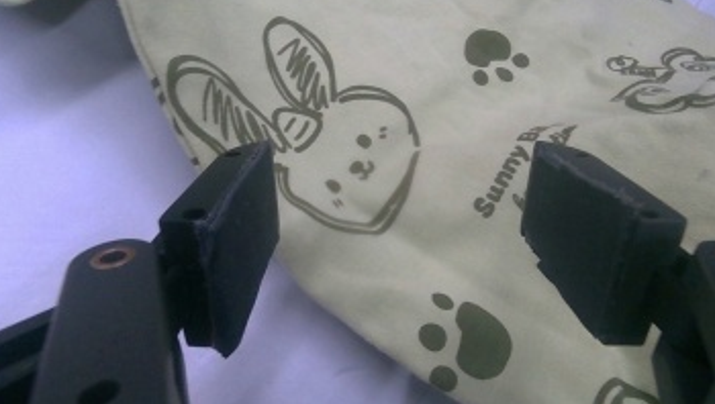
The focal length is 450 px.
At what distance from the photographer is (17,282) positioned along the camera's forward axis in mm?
129

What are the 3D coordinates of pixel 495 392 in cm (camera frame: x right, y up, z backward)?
(4.4, -6.1, -13.7)

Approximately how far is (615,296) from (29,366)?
0.100 m

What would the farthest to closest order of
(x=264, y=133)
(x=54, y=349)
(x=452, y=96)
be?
(x=452, y=96) > (x=264, y=133) > (x=54, y=349)

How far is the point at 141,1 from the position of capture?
0.169 metres

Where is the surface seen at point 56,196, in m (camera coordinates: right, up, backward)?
(-0.094, 0.001, -0.141)

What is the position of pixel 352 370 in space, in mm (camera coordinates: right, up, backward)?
(-1, -52, -134)

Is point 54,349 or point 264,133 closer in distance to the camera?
point 54,349

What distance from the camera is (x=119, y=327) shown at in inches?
2.45

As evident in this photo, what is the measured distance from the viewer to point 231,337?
3.37 inches

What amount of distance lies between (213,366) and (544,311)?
0.361 feet

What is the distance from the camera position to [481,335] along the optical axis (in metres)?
0.145

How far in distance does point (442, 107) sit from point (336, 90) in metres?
0.045

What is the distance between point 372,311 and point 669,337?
85 millimetres

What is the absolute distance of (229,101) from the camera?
170 millimetres

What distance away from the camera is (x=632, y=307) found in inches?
3.22

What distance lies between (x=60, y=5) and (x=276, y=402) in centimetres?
16.4

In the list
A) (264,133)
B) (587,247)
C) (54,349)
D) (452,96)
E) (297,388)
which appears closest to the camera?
(54,349)

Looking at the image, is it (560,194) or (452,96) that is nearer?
(560,194)

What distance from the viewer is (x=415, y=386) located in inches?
5.36

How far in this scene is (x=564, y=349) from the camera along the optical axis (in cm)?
14.7

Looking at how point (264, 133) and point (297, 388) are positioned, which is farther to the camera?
point (264, 133)

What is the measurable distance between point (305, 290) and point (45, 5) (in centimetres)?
14.5
